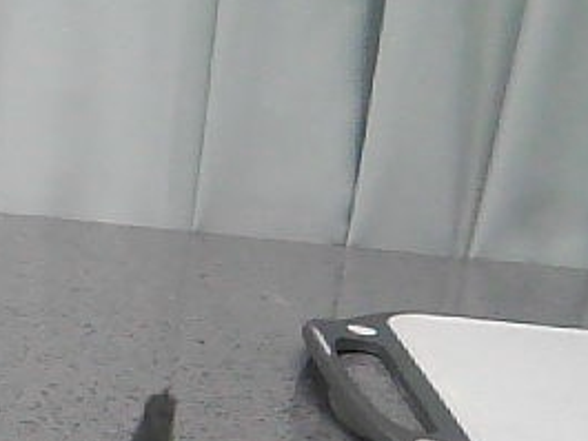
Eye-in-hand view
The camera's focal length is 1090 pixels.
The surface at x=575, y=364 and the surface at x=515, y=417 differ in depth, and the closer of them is the surface at x=515, y=417.
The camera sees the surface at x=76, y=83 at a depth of 75.4 cm.
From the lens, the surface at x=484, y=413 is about 49.0 cm away.
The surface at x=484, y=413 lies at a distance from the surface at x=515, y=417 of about 1.3 cm.
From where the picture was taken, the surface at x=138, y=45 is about 75.3 cm away.
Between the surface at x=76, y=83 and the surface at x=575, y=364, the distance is 38.1 cm.
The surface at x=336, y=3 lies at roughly 77.1 cm from the camera.
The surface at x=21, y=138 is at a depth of 75.9 cm.
